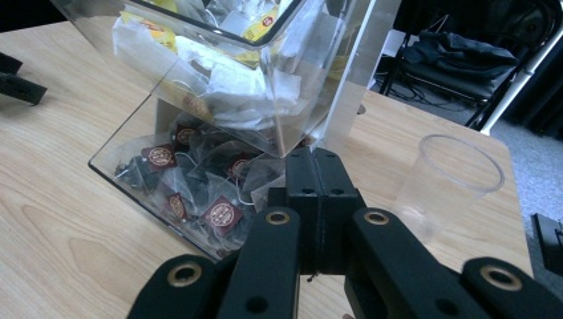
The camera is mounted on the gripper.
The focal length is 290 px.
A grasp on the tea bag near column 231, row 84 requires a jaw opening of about 2.7 cm.
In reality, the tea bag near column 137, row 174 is 2.8 cm wide.
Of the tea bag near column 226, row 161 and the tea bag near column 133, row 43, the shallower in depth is the tea bag near column 133, row 43.
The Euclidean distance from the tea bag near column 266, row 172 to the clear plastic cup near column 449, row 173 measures 19.8 cm.
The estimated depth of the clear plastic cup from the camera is 28.0 cm.
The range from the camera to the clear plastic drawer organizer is 13.0 cm.
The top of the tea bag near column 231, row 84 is 17.0 cm above the table.
